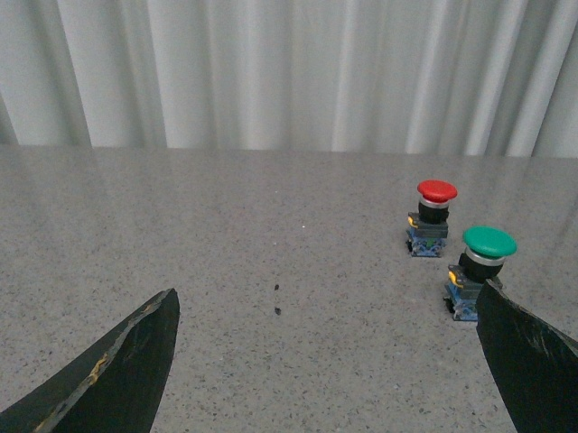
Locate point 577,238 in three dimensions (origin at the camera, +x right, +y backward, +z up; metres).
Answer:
(0.343, -0.424, -0.020)

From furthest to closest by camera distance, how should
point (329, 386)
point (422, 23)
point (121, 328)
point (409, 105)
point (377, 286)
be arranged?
point (409, 105)
point (422, 23)
point (377, 286)
point (329, 386)
point (121, 328)

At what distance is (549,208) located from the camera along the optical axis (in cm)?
49.4

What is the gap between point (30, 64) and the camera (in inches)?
25.39

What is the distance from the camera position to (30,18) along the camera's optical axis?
2.035 feet

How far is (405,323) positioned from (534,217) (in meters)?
0.294

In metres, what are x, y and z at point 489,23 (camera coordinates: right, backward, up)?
(0.335, -0.595, 0.332)

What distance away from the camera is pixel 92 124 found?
0.679 m

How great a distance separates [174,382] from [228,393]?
0.129 feet

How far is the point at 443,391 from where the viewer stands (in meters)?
0.245

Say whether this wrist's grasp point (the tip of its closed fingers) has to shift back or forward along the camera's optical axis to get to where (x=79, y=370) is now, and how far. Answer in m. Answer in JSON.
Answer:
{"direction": "back", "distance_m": 0.035}

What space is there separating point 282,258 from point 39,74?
0.616 m

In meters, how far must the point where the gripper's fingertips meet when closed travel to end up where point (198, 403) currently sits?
0.179

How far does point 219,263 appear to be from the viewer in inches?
14.62

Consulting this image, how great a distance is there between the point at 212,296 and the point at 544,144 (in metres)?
0.700

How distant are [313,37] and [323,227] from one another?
36.8 centimetres

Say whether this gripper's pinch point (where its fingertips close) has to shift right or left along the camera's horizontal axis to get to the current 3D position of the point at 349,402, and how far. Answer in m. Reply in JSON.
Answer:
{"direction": "right", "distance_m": 0.032}

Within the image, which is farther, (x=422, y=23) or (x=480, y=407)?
(x=422, y=23)

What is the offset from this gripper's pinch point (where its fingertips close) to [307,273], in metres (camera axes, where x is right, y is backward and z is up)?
(0.010, -0.258, -0.030)

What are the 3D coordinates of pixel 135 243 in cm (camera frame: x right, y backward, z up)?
(-17.3, -40.4, -2.4)

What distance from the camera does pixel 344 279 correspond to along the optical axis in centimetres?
35.1

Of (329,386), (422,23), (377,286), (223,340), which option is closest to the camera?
(329,386)

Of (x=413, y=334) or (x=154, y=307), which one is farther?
(x=413, y=334)

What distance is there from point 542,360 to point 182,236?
0.384 metres

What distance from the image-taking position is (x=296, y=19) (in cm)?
60.8

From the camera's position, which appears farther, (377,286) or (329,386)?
(377,286)

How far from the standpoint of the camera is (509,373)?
0.086 meters
